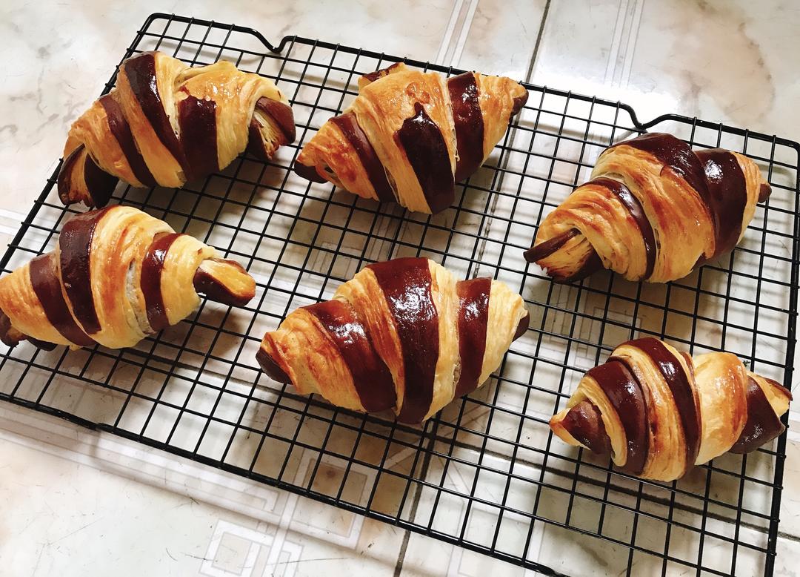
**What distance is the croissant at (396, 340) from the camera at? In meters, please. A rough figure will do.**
0.47 meters

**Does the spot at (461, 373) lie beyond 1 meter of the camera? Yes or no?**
no

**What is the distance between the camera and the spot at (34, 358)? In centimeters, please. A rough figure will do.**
53 centimeters

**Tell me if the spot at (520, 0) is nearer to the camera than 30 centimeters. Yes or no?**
no

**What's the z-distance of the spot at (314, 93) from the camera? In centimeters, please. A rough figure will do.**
62 centimeters

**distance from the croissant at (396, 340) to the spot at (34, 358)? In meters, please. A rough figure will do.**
0.20 meters

